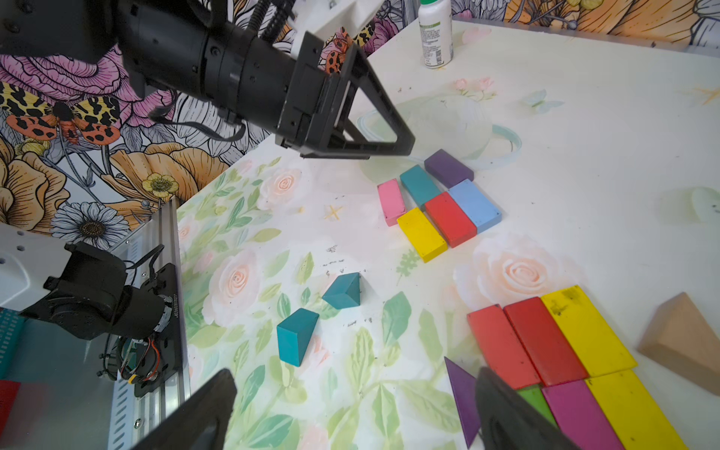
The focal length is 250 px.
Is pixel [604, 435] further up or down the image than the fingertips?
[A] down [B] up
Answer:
A
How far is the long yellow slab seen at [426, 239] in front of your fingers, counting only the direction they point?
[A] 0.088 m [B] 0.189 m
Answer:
B
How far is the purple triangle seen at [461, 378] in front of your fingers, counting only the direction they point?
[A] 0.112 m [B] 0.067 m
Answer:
B
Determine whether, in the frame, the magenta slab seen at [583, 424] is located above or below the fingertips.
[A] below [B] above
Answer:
A
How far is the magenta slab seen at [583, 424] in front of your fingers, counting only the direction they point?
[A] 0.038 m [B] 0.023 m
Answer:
A
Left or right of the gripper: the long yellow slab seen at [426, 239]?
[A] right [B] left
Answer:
A
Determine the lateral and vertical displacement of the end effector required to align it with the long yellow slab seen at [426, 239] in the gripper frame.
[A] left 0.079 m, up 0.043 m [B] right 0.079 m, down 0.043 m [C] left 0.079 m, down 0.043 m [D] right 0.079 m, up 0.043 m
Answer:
B
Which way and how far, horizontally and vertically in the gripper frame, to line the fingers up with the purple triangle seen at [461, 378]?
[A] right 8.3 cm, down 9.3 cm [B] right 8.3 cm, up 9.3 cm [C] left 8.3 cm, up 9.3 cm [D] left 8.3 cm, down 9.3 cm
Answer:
A
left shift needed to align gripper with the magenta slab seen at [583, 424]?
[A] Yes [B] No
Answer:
B
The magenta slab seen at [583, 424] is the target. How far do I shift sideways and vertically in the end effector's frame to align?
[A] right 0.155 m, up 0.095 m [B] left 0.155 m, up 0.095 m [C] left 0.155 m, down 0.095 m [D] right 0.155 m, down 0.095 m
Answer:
D
